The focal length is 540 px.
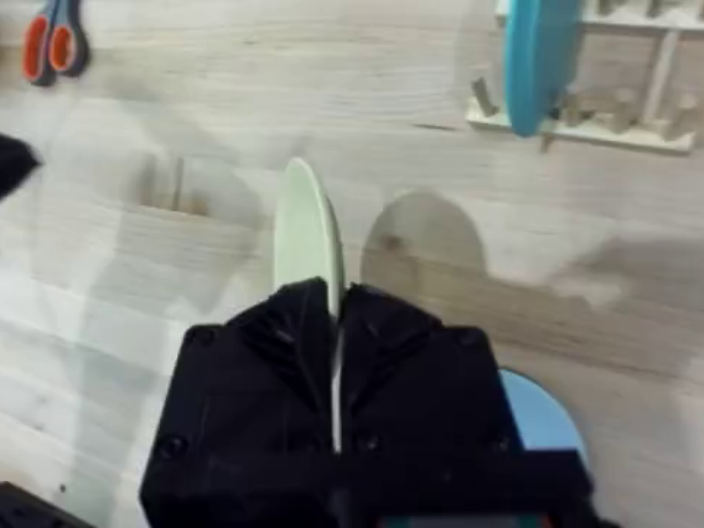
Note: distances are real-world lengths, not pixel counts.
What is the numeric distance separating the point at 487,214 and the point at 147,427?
1.078ft

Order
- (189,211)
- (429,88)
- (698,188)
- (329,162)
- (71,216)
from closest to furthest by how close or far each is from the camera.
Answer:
(698,188)
(429,88)
(329,162)
(189,211)
(71,216)

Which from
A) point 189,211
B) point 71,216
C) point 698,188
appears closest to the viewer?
point 698,188

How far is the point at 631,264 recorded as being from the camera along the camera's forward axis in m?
0.324

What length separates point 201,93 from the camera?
447 mm

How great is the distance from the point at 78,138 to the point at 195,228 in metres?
0.167

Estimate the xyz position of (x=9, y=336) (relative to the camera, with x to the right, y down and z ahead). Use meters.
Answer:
(-0.341, 0.072, 0.521)

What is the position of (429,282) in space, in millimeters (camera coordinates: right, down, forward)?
(52, 12, 369)

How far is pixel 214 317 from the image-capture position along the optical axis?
1.415 ft

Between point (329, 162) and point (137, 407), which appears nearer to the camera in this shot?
point (329, 162)

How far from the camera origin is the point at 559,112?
317 millimetres

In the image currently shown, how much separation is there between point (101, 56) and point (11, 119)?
0.132m

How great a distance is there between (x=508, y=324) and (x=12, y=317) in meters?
0.470

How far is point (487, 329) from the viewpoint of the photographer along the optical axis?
0.353m

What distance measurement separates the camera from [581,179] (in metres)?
0.336

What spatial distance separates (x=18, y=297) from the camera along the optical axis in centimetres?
51.9

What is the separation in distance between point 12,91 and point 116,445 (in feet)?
1.229

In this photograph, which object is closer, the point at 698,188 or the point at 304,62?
the point at 698,188

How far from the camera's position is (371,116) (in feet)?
1.275

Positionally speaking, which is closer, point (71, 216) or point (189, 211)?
point (189, 211)

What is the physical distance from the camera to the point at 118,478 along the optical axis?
0.462 m

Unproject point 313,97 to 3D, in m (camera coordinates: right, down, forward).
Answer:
(-0.030, -0.127, 0.408)

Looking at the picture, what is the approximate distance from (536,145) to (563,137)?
0.018m
